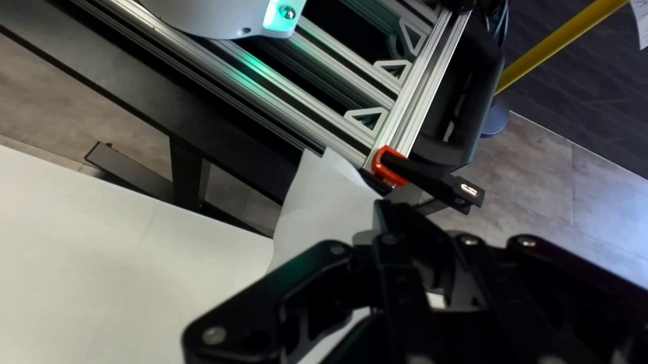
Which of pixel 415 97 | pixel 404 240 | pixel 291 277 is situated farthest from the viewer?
pixel 415 97

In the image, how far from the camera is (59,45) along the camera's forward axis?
0.315m

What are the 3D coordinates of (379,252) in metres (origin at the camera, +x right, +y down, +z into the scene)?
(0.017, 0.022, 0.119)

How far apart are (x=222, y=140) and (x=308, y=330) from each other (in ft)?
0.834

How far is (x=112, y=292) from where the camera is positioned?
25.1 centimetres

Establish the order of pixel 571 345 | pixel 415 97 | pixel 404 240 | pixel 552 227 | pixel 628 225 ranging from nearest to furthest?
pixel 571 345 → pixel 404 240 → pixel 415 97 → pixel 552 227 → pixel 628 225

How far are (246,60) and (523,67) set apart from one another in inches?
29.64

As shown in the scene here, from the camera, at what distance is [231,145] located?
1.099 feet

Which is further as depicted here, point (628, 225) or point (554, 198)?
point (628, 225)

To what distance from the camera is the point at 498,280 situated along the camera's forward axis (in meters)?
0.098

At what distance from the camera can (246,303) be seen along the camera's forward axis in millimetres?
95

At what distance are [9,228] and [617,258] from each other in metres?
2.177

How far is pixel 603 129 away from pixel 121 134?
218.0cm

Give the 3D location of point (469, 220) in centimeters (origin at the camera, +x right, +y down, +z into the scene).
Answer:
(58.2, 15.2, 151.3)

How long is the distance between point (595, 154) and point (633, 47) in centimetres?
58.7

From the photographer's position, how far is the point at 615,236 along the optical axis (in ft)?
5.808

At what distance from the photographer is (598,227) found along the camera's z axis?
175.0cm

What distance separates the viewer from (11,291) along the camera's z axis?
0.233 meters

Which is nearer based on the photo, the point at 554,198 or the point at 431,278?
the point at 431,278

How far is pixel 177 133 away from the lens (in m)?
0.325

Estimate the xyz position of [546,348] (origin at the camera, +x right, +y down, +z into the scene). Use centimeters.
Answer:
(4.3, 3.2, 7.2)

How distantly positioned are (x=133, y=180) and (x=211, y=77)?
3.659ft

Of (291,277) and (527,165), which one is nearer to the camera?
(291,277)
